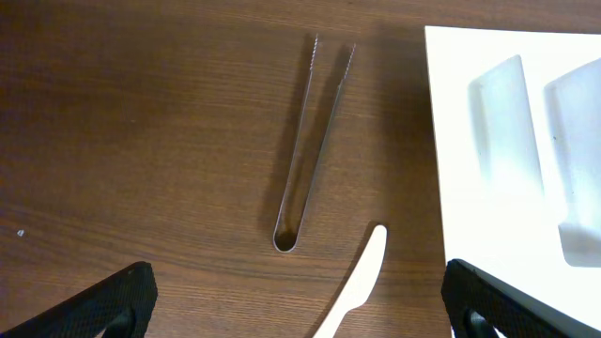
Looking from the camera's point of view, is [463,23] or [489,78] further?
[463,23]

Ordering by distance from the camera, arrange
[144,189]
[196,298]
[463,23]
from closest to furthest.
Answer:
1. [196,298]
2. [144,189]
3. [463,23]

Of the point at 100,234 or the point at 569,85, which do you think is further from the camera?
the point at 569,85

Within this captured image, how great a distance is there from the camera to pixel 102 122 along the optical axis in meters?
0.306

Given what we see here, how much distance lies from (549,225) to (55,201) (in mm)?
436

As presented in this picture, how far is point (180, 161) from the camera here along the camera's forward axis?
0.980ft

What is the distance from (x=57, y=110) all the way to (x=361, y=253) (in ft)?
1.099

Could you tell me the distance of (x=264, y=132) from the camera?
0.309 m

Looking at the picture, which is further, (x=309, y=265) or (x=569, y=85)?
(x=569, y=85)

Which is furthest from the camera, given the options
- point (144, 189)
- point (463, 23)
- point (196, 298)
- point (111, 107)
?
point (463, 23)

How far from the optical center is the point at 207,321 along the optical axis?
26.3 cm

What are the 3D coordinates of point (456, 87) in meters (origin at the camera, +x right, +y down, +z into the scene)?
(0.165, -0.087, 0.322)

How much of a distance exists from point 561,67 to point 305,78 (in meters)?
0.257

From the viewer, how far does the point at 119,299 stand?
7.7cm

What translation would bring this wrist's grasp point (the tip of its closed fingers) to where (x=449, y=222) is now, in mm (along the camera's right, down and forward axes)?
(119, 8, 147)

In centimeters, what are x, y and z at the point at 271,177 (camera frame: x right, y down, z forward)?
(-2.9, 0.8, 29.8)

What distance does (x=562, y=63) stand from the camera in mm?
298

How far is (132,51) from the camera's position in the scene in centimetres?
32.9

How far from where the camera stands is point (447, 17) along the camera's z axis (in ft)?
1.167

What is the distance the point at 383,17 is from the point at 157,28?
0.844 feet

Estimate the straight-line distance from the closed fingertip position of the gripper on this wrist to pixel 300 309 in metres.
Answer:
0.194

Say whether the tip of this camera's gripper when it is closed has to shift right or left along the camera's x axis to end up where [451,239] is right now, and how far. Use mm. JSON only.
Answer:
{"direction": "right", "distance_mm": 119}

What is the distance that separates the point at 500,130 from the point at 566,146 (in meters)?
0.082

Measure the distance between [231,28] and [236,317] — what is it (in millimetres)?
298

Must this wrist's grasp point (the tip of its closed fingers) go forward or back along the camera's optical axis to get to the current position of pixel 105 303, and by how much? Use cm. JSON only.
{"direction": "back", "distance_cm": 2.4}

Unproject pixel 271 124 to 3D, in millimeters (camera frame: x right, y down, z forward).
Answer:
(-30, -46, 312)

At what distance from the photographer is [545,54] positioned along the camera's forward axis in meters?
0.290
